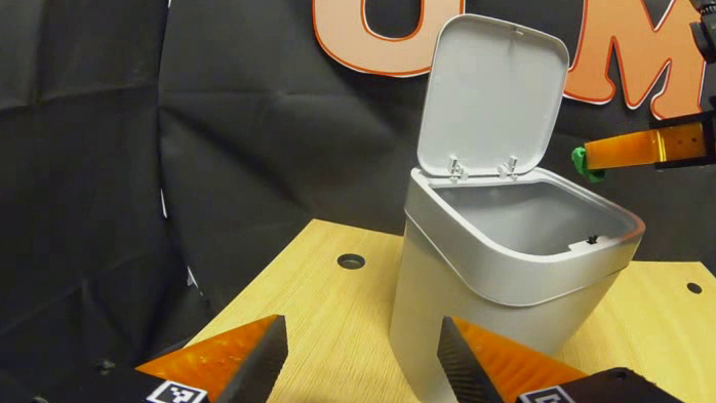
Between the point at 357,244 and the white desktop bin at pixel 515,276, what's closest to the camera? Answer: the white desktop bin at pixel 515,276
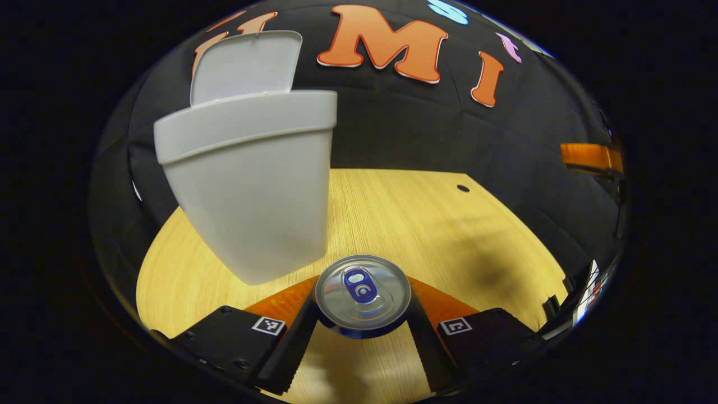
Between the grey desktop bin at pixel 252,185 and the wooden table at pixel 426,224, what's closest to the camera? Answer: the grey desktop bin
